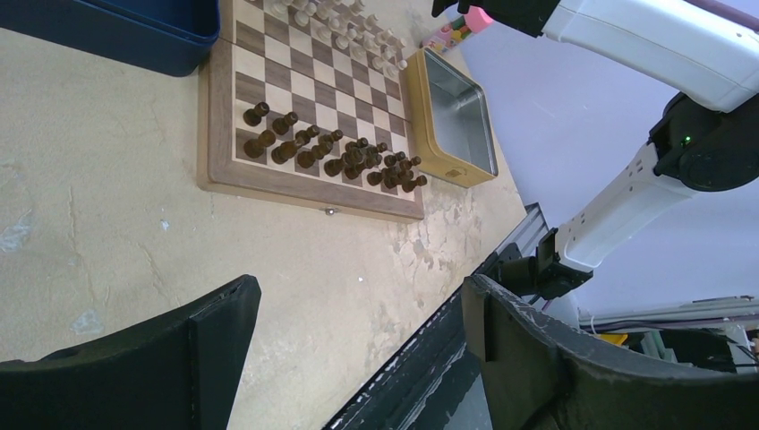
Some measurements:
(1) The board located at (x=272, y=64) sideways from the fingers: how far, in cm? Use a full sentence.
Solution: The left-right offset of the board located at (x=272, y=64) with respect to the end effector is 10.8 cm left.
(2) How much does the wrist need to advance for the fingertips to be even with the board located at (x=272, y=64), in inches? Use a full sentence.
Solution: The gripper's remaining advance to be level with the board located at (x=272, y=64) is 11.9 in.
